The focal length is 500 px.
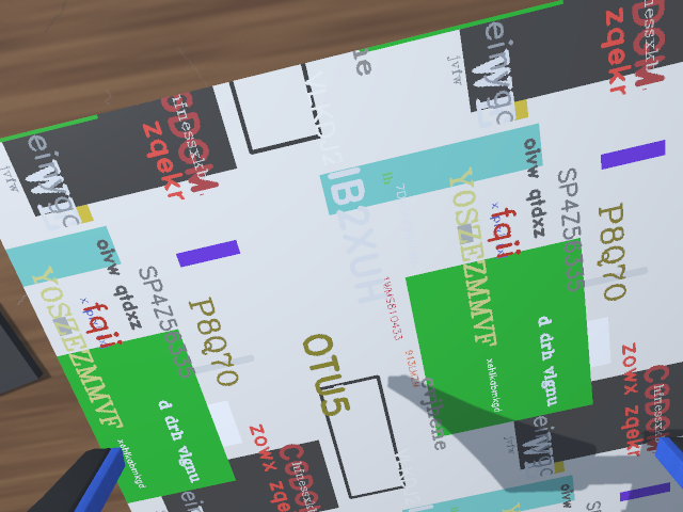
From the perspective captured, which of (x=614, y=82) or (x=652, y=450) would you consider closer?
(x=614, y=82)

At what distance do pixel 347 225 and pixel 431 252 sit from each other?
0.099 ft

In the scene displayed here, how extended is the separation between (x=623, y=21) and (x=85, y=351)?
20.5 centimetres

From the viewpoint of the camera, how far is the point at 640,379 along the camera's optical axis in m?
0.189

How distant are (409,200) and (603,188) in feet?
0.211

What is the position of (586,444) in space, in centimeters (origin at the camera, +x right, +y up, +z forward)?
(9.7, -7.5, 19.8)

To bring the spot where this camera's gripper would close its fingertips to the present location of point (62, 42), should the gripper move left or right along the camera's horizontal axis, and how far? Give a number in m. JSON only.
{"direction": "left", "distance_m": 0.091}

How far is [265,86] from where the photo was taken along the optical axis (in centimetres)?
15.0

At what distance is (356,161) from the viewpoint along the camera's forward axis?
6.23 inches

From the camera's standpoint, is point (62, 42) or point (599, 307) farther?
point (599, 307)

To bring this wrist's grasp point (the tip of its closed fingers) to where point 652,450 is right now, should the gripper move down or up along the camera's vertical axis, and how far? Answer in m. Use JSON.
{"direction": "down", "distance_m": 0.039}

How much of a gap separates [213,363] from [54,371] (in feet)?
0.187

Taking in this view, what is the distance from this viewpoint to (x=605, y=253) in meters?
0.172

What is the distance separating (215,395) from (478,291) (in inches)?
4.06

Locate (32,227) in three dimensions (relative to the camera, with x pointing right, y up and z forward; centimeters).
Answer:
(-10.0, 0.9, 16.2)

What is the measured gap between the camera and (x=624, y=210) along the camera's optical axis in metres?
0.167

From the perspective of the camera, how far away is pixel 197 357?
0.179 metres

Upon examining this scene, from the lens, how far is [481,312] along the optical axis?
0.177m

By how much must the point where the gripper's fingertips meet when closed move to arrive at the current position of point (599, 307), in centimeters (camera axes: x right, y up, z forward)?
(8.2, 2.0, 7.9)

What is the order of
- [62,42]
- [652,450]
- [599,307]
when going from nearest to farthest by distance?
[62,42]
[599,307]
[652,450]

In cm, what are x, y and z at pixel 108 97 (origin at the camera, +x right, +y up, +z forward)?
(-7.0, 4.8, 15.0)

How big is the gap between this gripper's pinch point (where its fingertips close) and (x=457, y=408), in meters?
0.099

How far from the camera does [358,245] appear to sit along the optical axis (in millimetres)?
168

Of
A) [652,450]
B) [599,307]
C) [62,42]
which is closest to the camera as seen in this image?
[62,42]

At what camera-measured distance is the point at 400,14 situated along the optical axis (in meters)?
0.145

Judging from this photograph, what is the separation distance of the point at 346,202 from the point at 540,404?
0.359 ft
